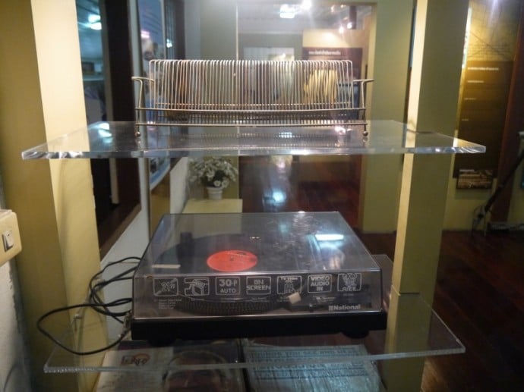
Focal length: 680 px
From the viewpoint of this photo, the lower glass shelf at (x=263, y=349) is 126cm away.
The length of the lower glass shelf at (x=263, y=349) is about 71cm.
The real-world length of the record player comes to approximately 42cm.
